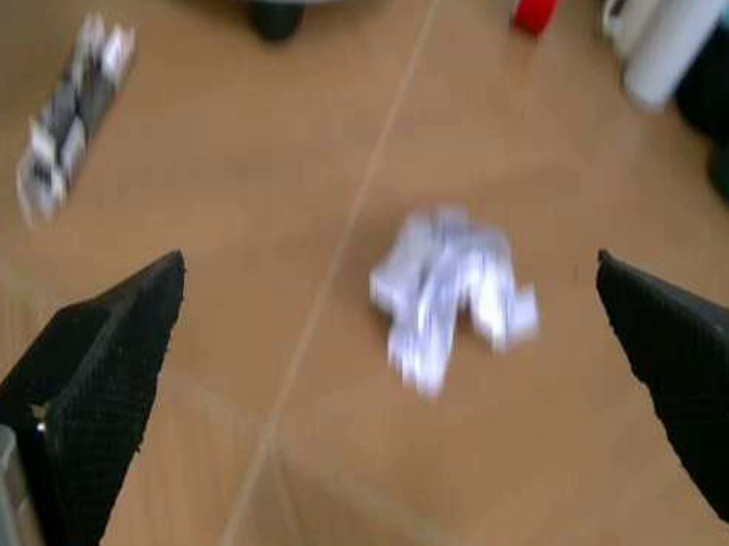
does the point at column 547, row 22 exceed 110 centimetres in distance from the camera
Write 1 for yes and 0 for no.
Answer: 0
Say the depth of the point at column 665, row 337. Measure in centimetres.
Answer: 10.2 centimetres
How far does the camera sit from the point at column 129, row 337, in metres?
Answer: 0.091 metres
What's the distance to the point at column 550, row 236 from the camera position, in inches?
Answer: 20.9 inches
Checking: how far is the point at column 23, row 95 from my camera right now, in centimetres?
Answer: 45.5 centimetres
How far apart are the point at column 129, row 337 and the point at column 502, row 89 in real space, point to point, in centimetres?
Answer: 62.5 centimetres
